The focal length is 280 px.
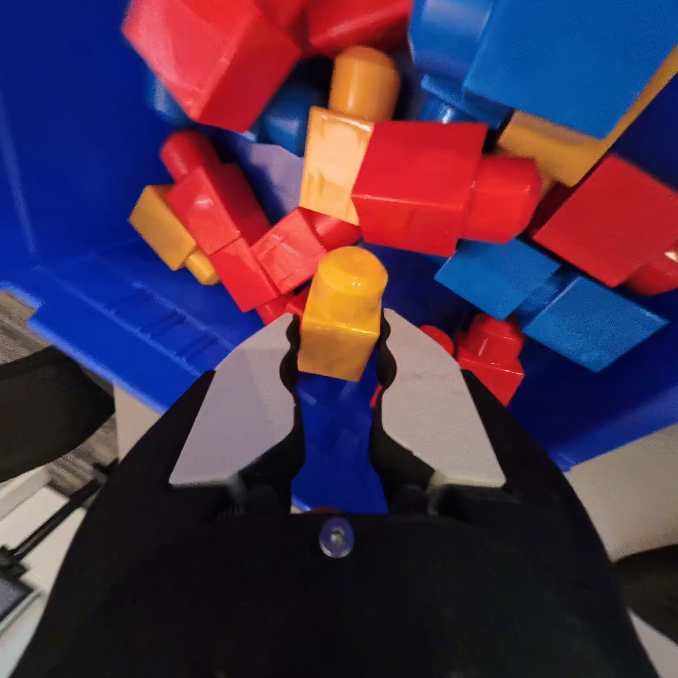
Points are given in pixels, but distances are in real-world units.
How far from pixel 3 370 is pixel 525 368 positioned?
0.86 meters

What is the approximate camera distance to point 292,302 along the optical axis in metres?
0.17

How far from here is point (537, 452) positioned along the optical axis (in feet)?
0.22

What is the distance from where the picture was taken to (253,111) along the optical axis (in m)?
0.11

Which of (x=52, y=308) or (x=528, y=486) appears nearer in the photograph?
(x=528, y=486)

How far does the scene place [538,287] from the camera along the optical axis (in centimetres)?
12.2

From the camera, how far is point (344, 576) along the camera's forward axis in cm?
4.5

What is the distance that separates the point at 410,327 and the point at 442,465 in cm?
6.0

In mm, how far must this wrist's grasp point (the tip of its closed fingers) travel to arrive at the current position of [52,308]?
144

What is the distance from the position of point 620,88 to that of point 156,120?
196mm

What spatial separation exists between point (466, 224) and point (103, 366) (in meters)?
0.17

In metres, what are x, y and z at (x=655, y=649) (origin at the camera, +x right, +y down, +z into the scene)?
(0.295, 0.289, 0.265)

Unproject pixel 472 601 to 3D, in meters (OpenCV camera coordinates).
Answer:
(0.020, 0.039, 0.042)

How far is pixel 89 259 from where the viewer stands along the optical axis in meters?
0.17

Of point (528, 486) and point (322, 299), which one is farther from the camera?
point (322, 299)

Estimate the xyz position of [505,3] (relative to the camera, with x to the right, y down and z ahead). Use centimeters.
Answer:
(3.7, -7.5, 6.4)

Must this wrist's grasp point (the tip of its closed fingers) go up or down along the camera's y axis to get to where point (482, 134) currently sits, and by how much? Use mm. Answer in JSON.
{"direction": "up", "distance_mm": 54}

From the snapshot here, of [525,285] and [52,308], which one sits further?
[52,308]

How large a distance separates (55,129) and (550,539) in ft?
0.72

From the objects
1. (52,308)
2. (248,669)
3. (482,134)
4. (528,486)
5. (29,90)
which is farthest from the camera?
(52,308)

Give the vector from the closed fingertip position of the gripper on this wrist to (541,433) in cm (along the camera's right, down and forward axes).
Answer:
(10.4, 5.9, 0.3)

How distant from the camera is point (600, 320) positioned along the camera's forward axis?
0.12m

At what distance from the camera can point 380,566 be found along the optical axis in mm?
46

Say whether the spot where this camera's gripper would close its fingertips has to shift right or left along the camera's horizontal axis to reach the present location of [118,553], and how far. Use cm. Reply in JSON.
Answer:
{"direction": "left", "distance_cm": 3.9}

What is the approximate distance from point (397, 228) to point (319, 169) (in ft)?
0.15

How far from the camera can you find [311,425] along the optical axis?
0.16 metres

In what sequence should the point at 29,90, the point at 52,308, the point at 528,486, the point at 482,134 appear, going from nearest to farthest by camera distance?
1. the point at 528,486
2. the point at 482,134
3. the point at 29,90
4. the point at 52,308
